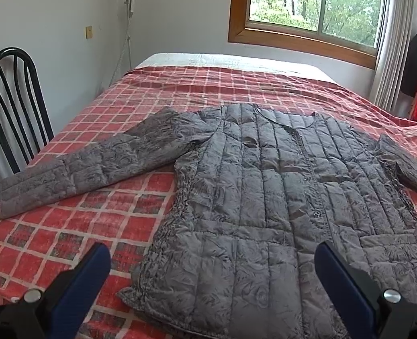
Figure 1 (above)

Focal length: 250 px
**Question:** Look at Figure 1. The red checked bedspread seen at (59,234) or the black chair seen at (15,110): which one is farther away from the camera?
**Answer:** black chair

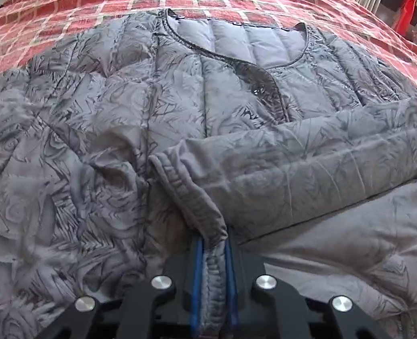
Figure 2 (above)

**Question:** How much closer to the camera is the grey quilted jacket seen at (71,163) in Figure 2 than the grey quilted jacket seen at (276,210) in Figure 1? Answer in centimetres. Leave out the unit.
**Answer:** 20

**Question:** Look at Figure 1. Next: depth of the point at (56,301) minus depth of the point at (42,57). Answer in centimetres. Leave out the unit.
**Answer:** -84

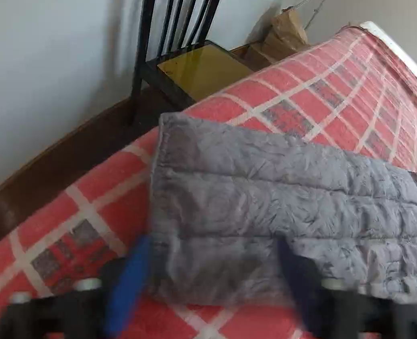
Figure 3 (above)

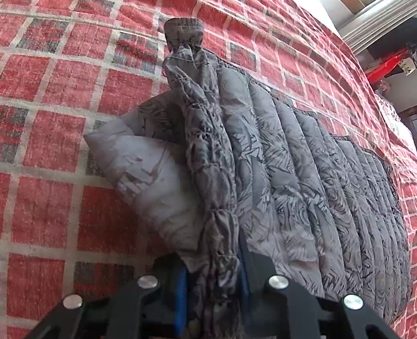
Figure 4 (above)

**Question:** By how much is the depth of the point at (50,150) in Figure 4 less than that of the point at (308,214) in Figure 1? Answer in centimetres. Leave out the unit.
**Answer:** 17

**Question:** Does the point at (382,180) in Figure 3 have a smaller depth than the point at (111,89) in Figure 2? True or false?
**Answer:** False

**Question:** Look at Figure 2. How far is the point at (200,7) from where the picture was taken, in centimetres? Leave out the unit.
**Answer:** 29

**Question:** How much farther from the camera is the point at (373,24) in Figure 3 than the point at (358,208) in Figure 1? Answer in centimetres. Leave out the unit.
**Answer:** 45

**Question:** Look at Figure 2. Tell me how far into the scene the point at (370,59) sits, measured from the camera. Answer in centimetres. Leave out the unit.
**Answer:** 23

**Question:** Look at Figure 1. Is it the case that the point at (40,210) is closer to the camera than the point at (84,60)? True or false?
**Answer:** True

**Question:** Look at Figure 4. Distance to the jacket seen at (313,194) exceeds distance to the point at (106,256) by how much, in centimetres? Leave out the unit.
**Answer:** 2

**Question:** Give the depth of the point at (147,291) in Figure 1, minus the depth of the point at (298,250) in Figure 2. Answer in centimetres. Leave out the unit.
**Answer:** 12

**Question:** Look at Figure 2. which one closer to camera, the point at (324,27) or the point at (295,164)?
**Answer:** point at (295,164)

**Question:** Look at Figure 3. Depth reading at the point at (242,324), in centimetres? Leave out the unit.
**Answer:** 13

